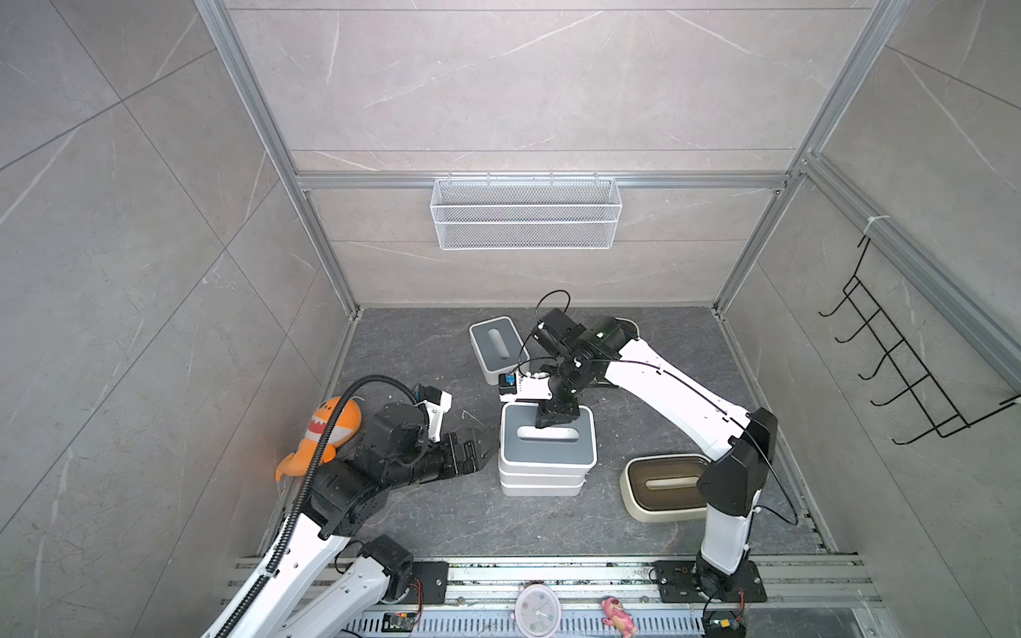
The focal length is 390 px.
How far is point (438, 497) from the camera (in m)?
0.859
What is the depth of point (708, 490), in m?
0.511
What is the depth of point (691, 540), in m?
0.807
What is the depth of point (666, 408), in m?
0.512
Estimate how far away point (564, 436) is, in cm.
80.4
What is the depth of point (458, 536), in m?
0.808
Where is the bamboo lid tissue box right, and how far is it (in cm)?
(508, 476), 80.1 cm
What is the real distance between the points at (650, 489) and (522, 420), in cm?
31.0
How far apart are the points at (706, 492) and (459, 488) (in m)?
0.540
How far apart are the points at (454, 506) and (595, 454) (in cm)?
34.4
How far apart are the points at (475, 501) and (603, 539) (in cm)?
28.2
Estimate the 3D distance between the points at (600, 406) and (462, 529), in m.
0.439
